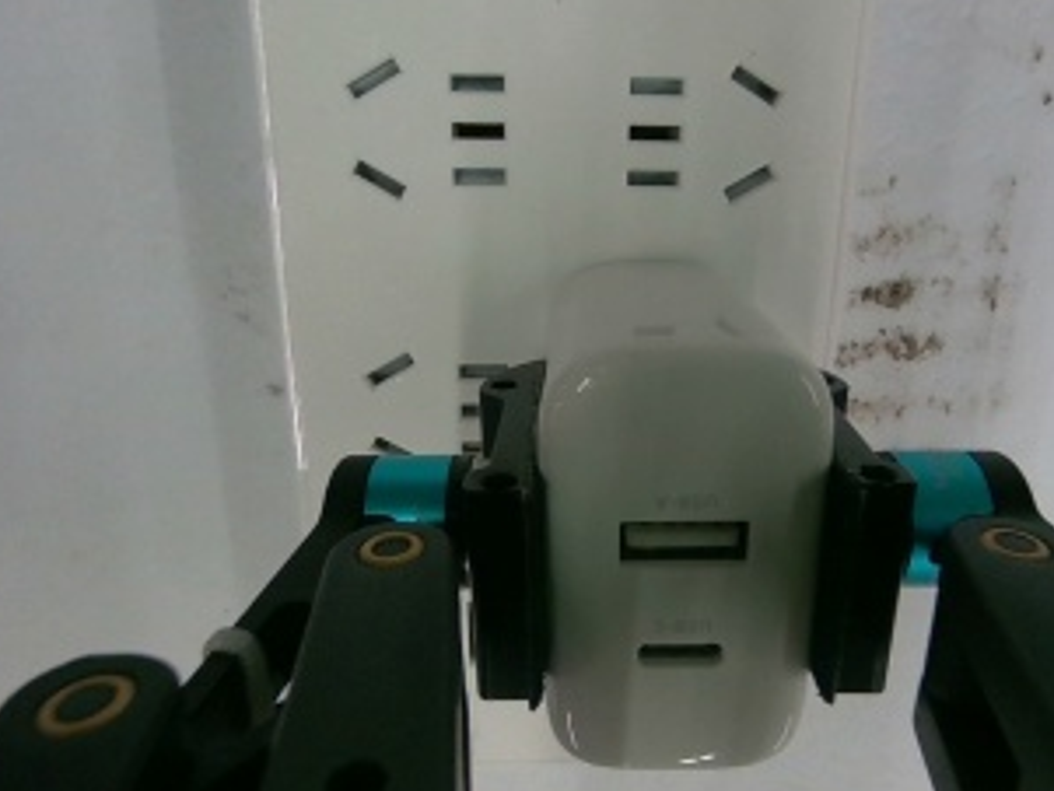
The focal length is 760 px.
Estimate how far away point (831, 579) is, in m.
0.082
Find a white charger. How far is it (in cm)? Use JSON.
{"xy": [684, 421], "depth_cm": 7.7}
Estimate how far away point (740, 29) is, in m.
0.107
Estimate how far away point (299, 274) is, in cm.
11.3
